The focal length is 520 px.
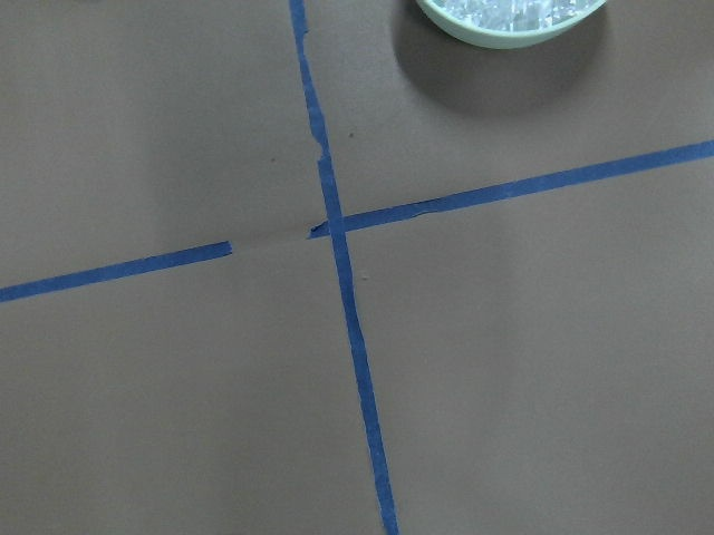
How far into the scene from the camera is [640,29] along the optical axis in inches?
12.93

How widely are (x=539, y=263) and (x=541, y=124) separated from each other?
90 millimetres

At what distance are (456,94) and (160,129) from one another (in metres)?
0.20

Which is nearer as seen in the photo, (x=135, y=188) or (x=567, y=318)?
(x=567, y=318)

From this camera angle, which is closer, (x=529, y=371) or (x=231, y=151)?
(x=529, y=371)

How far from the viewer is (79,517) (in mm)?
346

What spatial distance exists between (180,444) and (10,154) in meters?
0.23

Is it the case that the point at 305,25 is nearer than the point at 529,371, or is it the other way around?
the point at 529,371

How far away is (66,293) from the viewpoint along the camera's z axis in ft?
1.16

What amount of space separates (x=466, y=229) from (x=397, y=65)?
118mm

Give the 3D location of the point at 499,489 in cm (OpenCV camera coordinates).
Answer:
(8.9, 14.1, 32.5)

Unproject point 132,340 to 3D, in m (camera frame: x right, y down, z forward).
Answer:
(-0.153, 0.050, 0.348)

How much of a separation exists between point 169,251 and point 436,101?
0.20 metres

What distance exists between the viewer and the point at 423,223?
335 millimetres

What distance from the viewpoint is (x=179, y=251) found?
348 millimetres

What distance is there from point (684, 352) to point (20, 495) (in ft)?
1.46

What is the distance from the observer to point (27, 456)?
1.152ft

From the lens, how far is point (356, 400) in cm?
33.4

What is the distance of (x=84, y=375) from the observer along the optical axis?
35.0 cm

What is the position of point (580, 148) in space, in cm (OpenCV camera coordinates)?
(14.2, -7.5, 32.9)

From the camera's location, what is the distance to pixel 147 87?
1.163 feet
